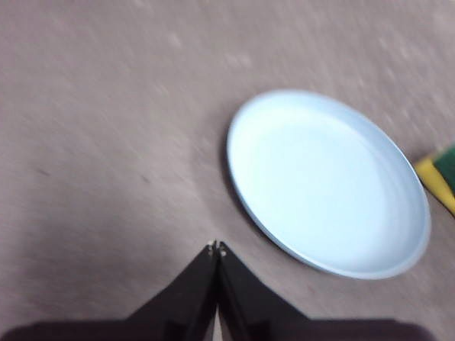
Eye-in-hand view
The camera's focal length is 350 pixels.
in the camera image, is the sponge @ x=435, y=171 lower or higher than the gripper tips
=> higher
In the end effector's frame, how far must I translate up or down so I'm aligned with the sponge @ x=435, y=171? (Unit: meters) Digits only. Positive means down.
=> 0.050
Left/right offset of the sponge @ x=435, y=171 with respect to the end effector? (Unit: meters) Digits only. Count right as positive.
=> 0.238
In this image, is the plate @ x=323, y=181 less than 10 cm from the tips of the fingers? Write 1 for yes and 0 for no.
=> 0
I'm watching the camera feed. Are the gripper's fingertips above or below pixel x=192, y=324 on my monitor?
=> above
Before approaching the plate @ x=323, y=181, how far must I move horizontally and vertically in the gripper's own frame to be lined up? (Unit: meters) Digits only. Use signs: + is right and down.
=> (0.101, 0.043)
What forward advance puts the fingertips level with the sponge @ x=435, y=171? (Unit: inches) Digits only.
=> 10.1
